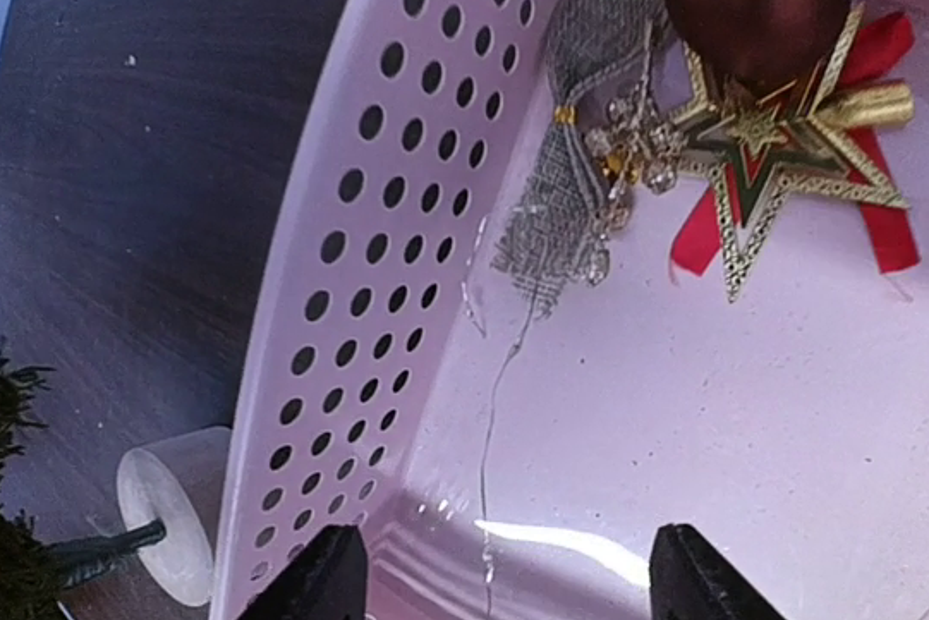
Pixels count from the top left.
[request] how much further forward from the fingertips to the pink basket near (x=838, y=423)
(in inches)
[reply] about 1.9in
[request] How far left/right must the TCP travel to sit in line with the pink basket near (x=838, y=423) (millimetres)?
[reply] right by 95mm
